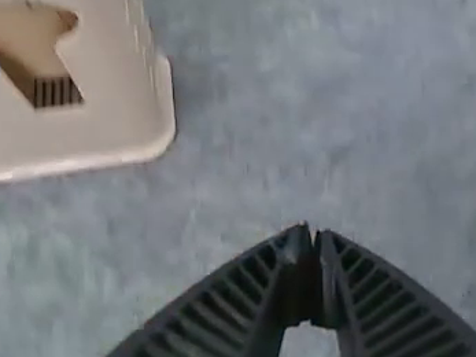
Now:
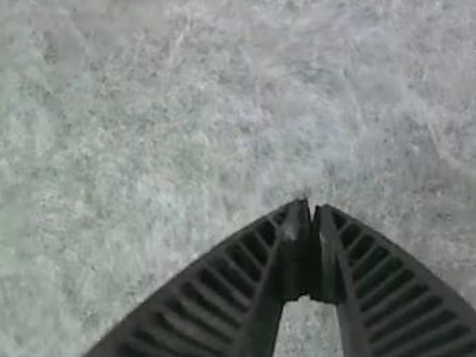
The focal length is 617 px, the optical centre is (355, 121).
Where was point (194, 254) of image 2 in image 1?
out of view
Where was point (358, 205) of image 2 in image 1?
hidden
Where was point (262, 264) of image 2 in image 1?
on the gripper
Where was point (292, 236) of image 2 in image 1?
on the gripper
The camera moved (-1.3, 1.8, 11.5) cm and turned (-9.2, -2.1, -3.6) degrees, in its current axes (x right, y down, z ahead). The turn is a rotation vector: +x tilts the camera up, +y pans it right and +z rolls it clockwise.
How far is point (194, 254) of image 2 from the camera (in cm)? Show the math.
Same point in image 1: out of view, so can't triangulate
Depth by eye ≈ 18.2 cm
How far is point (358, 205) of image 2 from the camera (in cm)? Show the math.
Same point in image 1: hidden, so can't triangulate
Depth by eye ≈ 19.0 cm
